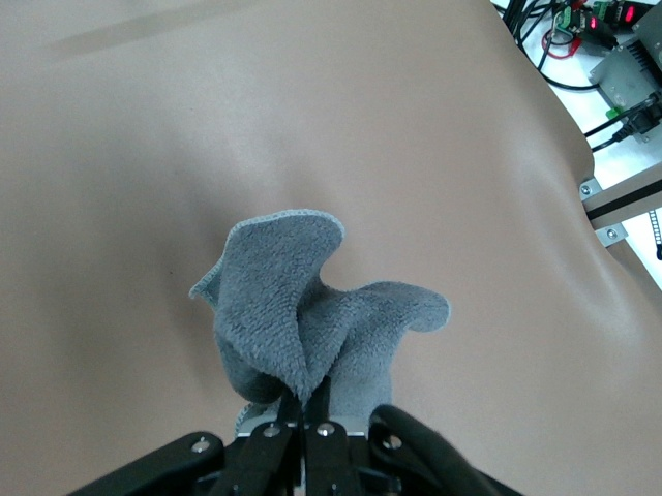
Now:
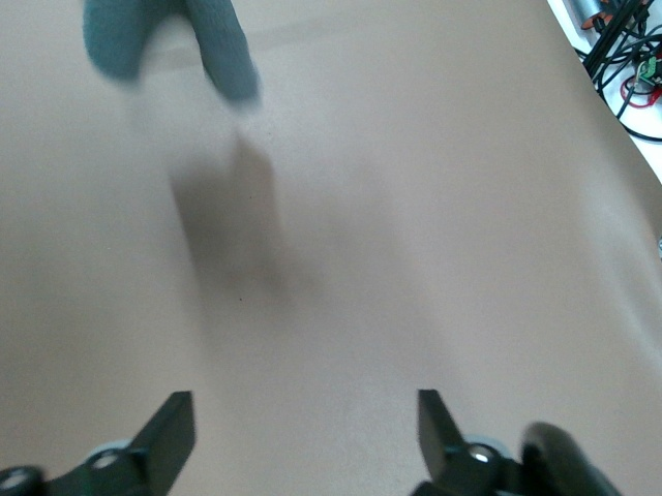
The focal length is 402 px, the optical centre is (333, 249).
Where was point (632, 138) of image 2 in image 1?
[553, 89]
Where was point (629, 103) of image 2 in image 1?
[549, 54]
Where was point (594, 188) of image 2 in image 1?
[517, 139]
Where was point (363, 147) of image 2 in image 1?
[286, 115]
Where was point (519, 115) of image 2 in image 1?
[441, 73]
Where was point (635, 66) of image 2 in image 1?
[553, 17]
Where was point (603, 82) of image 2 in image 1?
[522, 36]
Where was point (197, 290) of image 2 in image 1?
[126, 267]
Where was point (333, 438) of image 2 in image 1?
hidden
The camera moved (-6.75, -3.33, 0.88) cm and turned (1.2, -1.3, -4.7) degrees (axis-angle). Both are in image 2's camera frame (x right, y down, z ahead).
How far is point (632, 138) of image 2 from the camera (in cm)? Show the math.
Match in image 1: (553, 89)
Lens distortion: small
With the camera's turn undone = (553, 89) rotated by (-1.2, 1.3, 4.7) degrees = (575, 116)
Shift in x = 575 - 632 = -57 px
Pixels from centre = 575 - 333 = 242 px
Depth = (focal length · move right - pixels from centre · move ahead) / shift = (402 · (-6.75) - 242 · 0.88) / (-57) = (-2713.5 - 212.96) / (-57) = -2926.46 / (-57) = 51.3 cm
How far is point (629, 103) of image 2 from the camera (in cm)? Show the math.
Match in image 1: (549, 54)
Lens distortion: small
With the camera's turn undone = (549, 54) rotated by (-1.2, 1.3, 4.7) degrees = (574, 81)
Shift in x = 574 - 629 = -55 px
Pixels from centre = 574 - 333 = 241 px
Depth = (focal length · move right - pixels from centre · move ahead) / shift = (402 · (-6.75) - 241 · 0.88) / (-55) = (-2713.5 - 212.08) / (-55) = -2925.58 / (-55) = 53.2 cm
